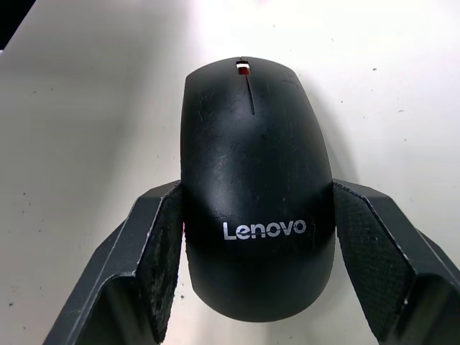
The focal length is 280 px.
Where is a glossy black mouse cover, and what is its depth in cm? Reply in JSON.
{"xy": [257, 179], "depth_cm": 8.7}
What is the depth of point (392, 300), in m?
0.061
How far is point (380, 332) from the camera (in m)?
0.065
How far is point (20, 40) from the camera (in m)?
0.189
